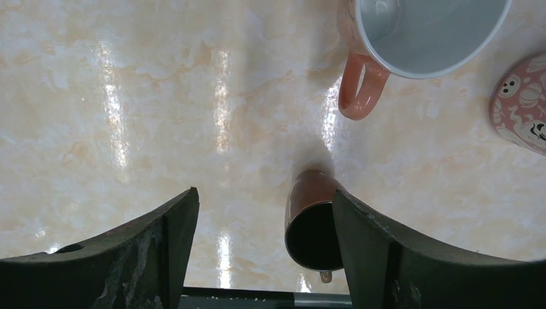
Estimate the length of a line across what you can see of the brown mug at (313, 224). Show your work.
Actual span ≈ 9.3 cm
Opposite edges: (313, 269), (315, 170)
Span in the image = √((315 - 313)² + (269 - 170)²) = 99 px
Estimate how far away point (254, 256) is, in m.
0.331
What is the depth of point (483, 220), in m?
0.315
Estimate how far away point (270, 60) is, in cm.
24.9
